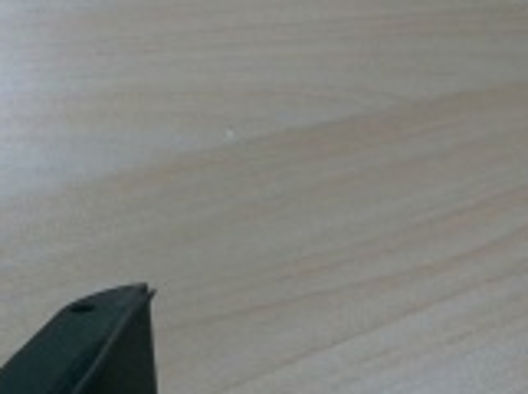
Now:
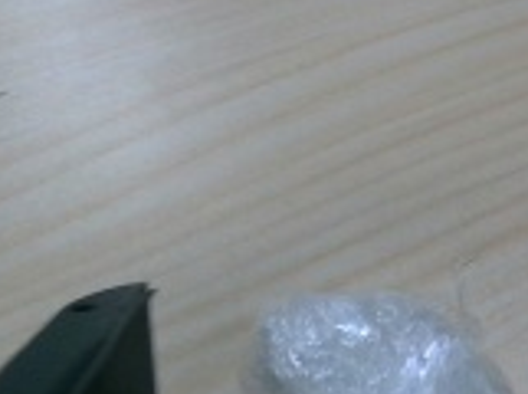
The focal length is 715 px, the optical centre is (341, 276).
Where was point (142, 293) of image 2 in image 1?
on the gripper
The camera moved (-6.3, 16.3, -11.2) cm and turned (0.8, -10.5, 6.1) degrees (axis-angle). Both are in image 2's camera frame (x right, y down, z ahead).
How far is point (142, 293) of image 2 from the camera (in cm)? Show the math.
Same point in image 1: it moves with the camera, so can't triangulate
Depth ~ 9.2 cm
